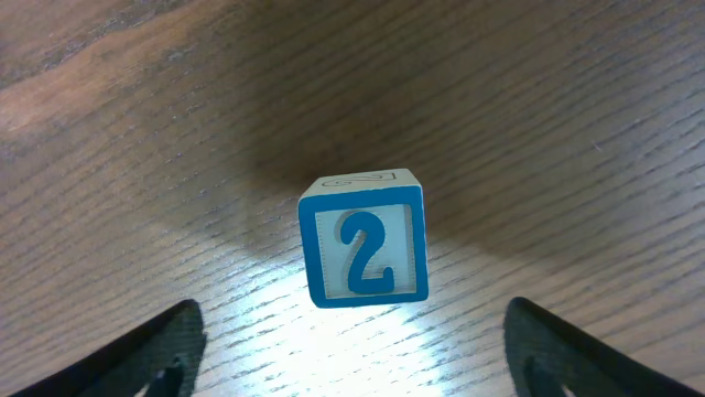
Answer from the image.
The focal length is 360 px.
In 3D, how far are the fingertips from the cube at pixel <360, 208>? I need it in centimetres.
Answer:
Around 3.4 cm.
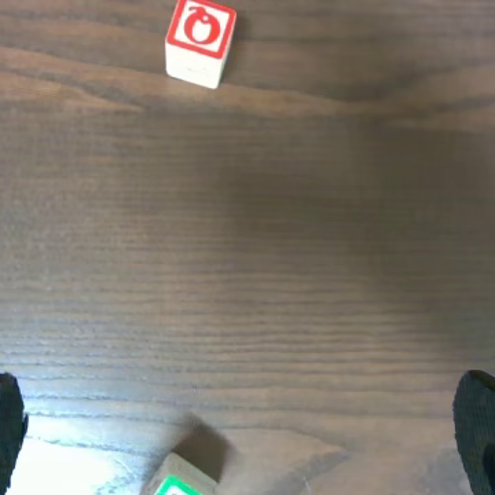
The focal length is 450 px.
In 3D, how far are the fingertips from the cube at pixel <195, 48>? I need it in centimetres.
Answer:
Around 18.2 cm.
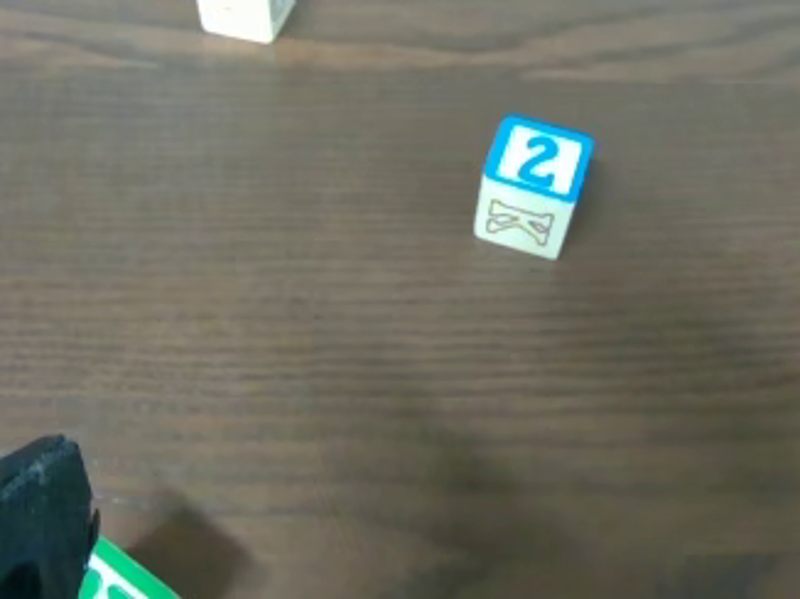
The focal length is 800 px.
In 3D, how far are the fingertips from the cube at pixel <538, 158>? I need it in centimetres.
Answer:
Around 16.1 cm.
